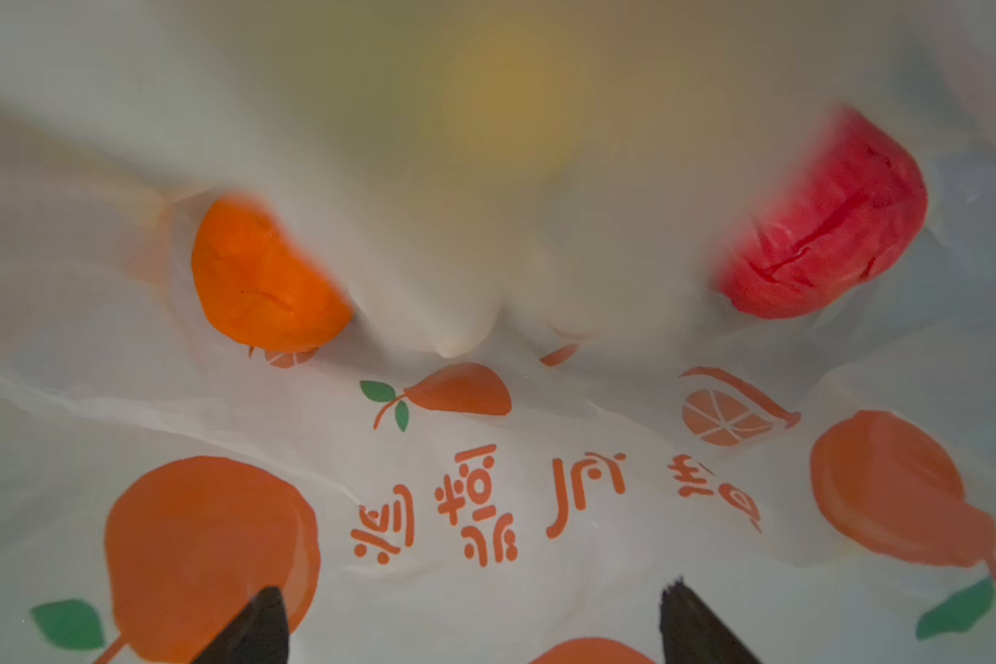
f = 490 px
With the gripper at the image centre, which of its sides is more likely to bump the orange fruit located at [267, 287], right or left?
Left.
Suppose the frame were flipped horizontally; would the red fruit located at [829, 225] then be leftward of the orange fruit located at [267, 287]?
Yes.
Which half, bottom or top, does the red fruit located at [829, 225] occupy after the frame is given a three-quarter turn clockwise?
Top.
